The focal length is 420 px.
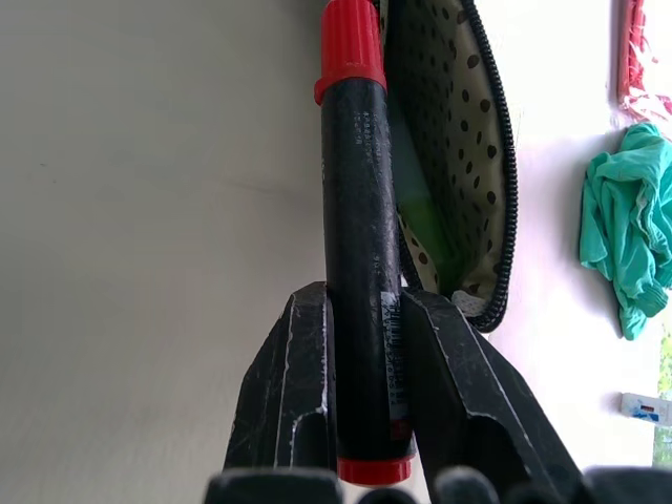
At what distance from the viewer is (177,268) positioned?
0.14 m

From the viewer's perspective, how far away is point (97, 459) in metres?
0.12

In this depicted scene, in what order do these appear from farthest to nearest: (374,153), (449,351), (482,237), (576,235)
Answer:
(576,235), (482,237), (374,153), (449,351)

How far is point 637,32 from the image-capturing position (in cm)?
42.1

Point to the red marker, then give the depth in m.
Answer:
(356, 210), 0.096 m

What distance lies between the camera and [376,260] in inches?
3.63

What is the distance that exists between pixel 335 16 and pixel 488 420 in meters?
0.10

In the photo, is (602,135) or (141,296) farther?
(602,135)

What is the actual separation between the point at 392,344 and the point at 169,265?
0.290 feet

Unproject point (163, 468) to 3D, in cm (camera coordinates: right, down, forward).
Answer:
(-5.4, 7.0, 13.2)

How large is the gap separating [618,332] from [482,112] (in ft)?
1.27

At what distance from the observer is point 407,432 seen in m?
0.08

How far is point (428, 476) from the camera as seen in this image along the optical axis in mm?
72

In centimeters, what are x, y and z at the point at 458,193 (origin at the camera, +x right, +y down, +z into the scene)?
(4.6, -2.1, 15.1)

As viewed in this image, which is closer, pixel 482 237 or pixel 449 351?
pixel 449 351

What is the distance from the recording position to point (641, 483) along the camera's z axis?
1.91 inches

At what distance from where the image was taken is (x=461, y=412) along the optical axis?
0.06 metres
